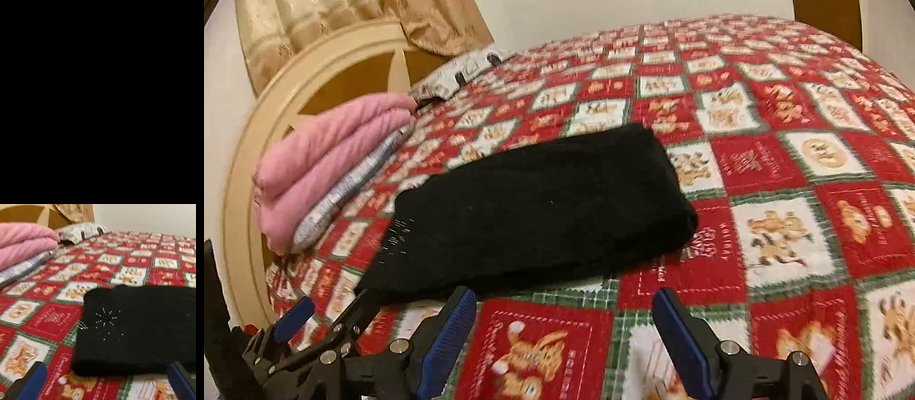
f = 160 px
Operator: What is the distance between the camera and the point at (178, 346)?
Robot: 15 cm
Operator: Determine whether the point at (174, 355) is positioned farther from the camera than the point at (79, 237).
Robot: no
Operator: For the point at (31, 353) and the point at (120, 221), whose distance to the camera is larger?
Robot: the point at (120, 221)
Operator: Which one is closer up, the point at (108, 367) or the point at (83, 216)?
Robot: the point at (108, 367)
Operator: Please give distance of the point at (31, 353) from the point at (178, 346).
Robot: 19 cm
